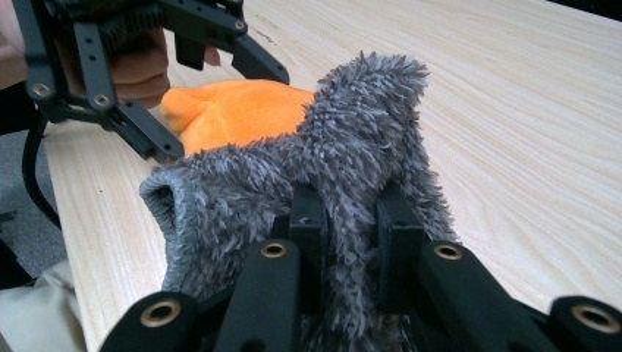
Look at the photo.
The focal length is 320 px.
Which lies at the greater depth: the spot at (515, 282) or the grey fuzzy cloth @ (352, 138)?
The spot at (515, 282)
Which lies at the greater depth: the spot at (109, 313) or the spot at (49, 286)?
The spot at (49, 286)
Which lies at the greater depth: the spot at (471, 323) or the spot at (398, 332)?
The spot at (398, 332)
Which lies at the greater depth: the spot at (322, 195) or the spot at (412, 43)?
The spot at (412, 43)
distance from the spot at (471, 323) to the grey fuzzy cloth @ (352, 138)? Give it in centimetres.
4.9 cm
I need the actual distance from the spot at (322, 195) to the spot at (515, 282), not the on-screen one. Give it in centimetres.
16.7 cm
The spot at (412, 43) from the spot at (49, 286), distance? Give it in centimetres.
45.8 cm
